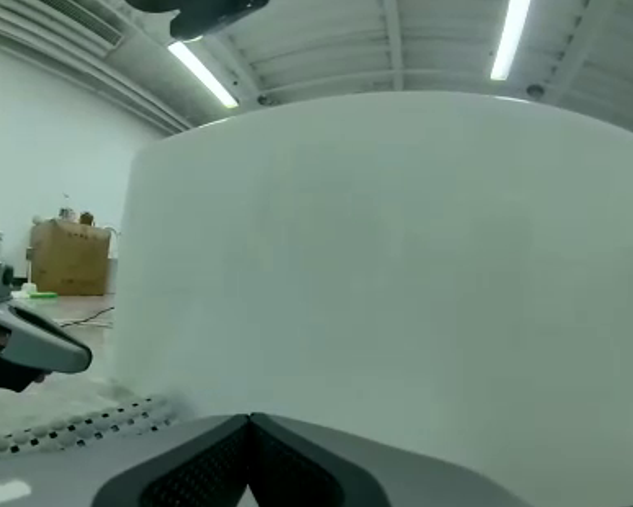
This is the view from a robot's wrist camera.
[request] I'm trying to figure out how much farther back the point at column 136, row 249 is than the point at column 460, row 372. Any idea? [inches] Just the number.
[reply] 6.3
[request] What's the depth to the point at column 211, row 179? [inches] Just the number.
[reply] 14.9
[request] Are the camera and the point at column 62, row 120 separated by more than 40 inches? Yes or no?
[reply] yes
[request] How far does the camera sit from the point at column 97, row 172? [inches] Just the number.
[reply] 74.2
[request] Is the point at column 316, row 352 less than 20 inches out from the lens? Yes or no?
[reply] yes
[request] What's the depth to the point at column 126, row 103? [inches] Just the number.
[reply] 83.1
[request] how far apart the point at column 460, row 372 and the point at column 211, row 179
[inches] Just the number.
[reply] 17.2
